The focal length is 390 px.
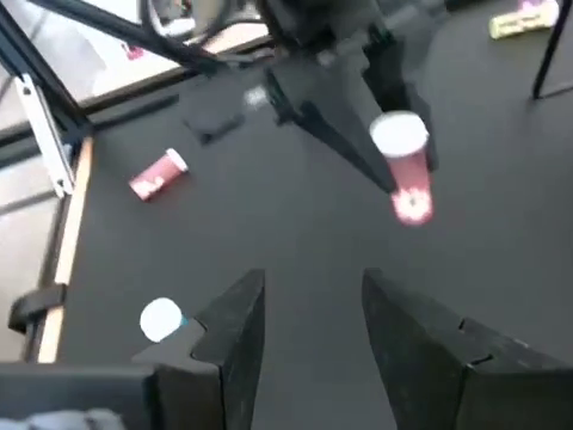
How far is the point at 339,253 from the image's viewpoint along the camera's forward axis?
0.331m

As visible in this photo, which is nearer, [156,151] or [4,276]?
[156,151]

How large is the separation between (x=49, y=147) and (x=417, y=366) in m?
0.525

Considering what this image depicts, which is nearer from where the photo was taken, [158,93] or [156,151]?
[156,151]

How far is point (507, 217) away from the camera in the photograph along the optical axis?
1.037ft

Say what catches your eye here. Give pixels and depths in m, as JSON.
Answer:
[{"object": "pink bottle", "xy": [408, 169], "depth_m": 0.209}]

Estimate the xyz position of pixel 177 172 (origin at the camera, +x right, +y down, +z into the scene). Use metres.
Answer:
(-0.126, -0.049, 0.442)

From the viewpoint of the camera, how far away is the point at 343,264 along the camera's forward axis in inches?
12.74

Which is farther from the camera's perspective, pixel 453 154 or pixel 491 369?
pixel 453 154

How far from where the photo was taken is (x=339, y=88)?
0.626 ft

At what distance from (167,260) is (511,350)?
0.344 meters

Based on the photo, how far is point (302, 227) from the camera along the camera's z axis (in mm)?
358

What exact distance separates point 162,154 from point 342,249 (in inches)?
10.57

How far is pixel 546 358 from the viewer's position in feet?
0.194

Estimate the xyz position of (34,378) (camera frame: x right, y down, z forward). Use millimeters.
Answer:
(-23, 15, 34)

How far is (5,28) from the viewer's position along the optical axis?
1.389 feet

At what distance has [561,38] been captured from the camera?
0.442 meters

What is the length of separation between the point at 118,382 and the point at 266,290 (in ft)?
0.966
